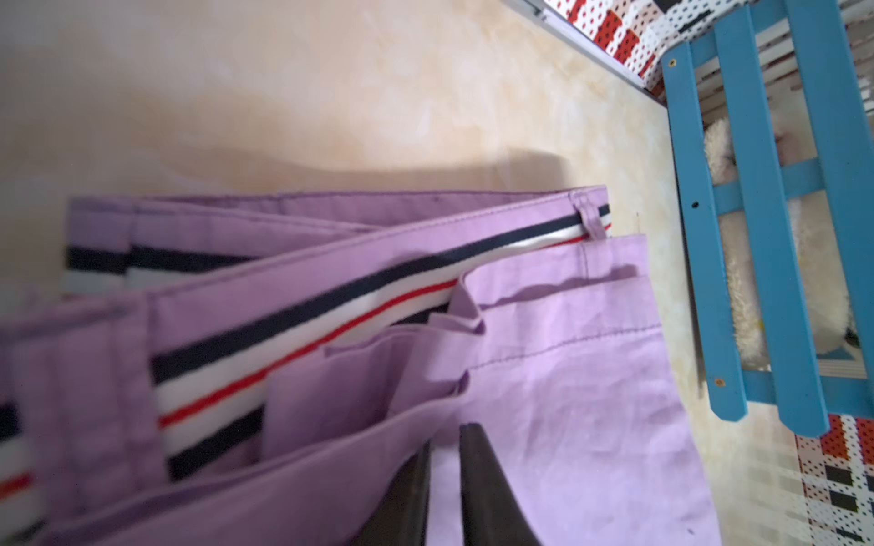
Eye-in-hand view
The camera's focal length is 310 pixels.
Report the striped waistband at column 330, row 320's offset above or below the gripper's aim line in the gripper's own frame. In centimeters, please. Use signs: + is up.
3.6
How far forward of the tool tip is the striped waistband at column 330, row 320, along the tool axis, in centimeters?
1.1
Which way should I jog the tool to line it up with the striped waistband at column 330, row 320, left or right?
left
